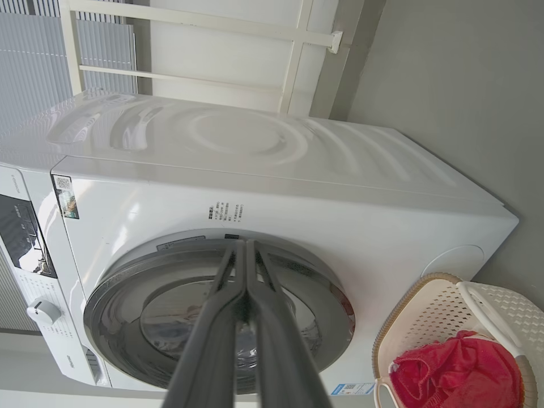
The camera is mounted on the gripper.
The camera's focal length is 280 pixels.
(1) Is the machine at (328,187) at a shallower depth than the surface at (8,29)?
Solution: Yes.
